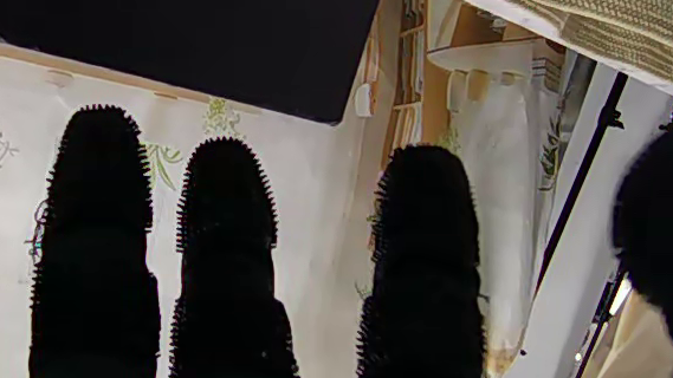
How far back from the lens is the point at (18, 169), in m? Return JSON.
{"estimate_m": 0.576}
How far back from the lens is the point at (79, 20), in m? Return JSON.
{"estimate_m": 0.136}
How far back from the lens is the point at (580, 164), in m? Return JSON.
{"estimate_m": 1.549}
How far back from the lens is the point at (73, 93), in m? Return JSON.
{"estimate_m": 0.604}
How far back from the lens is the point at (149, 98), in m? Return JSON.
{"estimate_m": 0.669}
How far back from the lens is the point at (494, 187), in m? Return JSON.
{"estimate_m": 1.388}
